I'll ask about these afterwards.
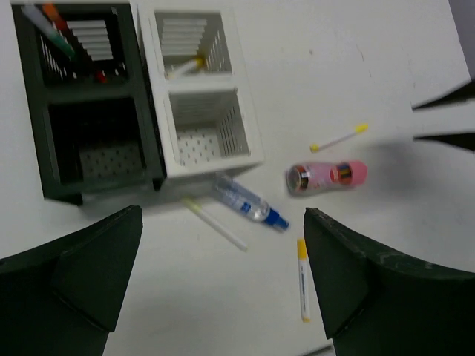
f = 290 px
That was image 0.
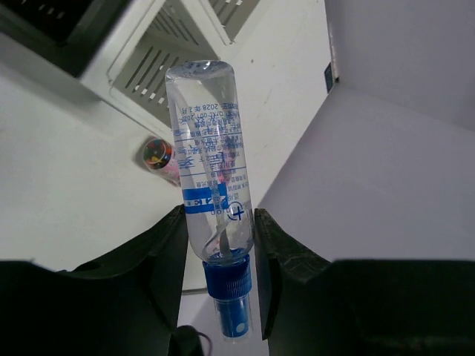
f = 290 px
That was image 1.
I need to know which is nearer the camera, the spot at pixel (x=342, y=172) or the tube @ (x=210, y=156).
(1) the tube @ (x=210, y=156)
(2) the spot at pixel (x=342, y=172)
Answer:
(1) the tube @ (x=210, y=156)
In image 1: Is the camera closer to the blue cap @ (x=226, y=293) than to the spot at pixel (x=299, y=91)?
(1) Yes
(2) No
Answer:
(1) Yes
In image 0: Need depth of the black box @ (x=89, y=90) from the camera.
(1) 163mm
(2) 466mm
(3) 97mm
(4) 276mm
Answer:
(4) 276mm
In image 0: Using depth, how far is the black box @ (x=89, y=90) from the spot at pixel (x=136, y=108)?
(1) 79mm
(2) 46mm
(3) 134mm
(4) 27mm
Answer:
(2) 46mm
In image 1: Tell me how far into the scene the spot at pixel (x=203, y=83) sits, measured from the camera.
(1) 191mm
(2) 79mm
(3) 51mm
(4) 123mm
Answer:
(4) 123mm
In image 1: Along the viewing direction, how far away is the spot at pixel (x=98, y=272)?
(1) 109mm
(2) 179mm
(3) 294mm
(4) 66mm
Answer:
(4) 66mm
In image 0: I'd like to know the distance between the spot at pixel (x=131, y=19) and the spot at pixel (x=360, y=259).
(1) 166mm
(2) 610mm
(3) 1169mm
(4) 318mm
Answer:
(4) 318mm
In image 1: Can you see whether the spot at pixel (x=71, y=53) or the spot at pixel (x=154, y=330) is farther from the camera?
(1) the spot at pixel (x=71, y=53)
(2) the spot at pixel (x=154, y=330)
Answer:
(1) the spot at pixel (x=71, y=53)
